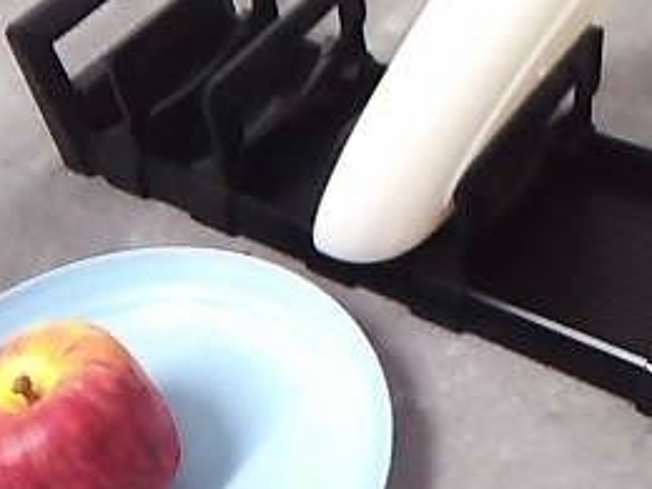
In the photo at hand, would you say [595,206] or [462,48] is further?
[595,206]

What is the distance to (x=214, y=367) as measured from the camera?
0.44m

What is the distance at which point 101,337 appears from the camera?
0.38 metres

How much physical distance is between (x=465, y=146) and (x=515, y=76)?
0.03 m

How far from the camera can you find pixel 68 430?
1.155 ft

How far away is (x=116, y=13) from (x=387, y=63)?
15.5 cm

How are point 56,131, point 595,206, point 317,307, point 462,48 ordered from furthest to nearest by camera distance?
point 56,131
point 595,206
point 317,307
point 462,48

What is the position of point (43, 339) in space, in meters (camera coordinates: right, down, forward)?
(-0.093, 0.032, 0.382)

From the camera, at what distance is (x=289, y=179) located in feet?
1.67

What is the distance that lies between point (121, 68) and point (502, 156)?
17.1 cm

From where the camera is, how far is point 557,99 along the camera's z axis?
43.5 cm

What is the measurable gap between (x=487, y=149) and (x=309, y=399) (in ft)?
0.37

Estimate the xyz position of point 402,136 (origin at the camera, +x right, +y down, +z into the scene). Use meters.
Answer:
(0.022, -0.031, 0.328)

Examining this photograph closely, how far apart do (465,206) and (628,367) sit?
0.08 m

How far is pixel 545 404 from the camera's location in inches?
16.35

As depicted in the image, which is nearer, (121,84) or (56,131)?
(121,84)

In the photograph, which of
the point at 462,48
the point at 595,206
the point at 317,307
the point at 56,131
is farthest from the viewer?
the point at 56,131

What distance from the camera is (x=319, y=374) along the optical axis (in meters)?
0.42

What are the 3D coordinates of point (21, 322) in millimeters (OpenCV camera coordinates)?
(-120, 31, 459)

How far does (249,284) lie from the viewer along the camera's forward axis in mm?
452

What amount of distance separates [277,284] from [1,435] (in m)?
0.13

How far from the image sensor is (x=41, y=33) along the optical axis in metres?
0.51

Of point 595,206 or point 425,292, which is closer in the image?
point 425,292
